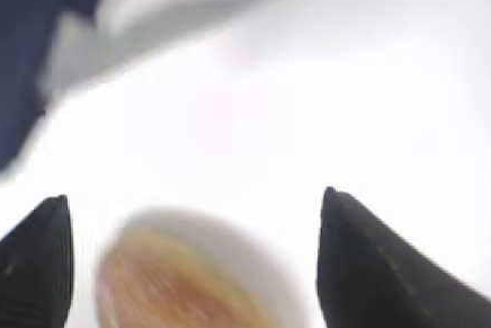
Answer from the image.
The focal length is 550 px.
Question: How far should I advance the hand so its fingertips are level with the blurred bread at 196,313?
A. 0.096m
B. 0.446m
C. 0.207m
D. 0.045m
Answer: A.

